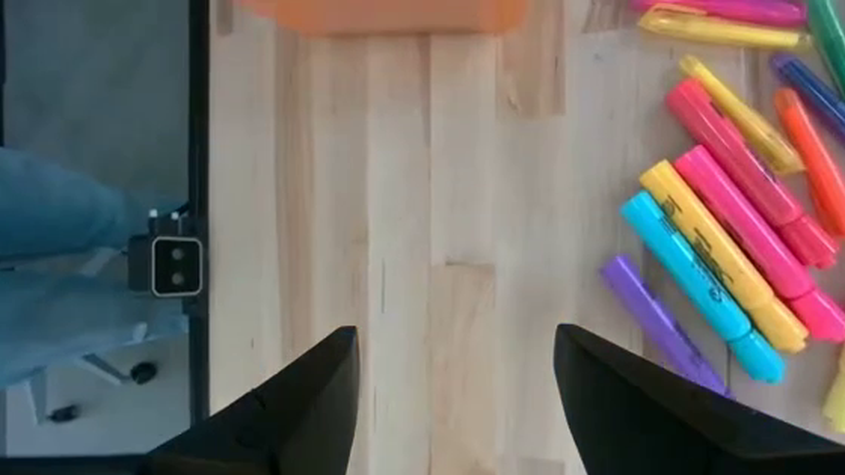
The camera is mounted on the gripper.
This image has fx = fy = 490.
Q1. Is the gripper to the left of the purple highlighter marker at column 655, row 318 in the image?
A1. Yes.

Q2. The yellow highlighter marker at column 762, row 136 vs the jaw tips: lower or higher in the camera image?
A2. Higher.

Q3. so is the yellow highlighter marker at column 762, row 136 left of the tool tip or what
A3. No.

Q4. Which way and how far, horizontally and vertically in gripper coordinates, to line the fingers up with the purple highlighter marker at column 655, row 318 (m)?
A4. Right: 0.121 m and down: 0.066 m.

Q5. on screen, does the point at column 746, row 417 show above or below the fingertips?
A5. Below.

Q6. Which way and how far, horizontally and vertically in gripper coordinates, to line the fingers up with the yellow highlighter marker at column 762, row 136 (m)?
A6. Right: 0.172 m and up: 0.030 m.

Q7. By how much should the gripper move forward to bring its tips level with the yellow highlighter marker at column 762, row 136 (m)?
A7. Roughly 0.170 m.

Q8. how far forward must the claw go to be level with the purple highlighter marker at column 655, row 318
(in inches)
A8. Roughly 5.8 in.

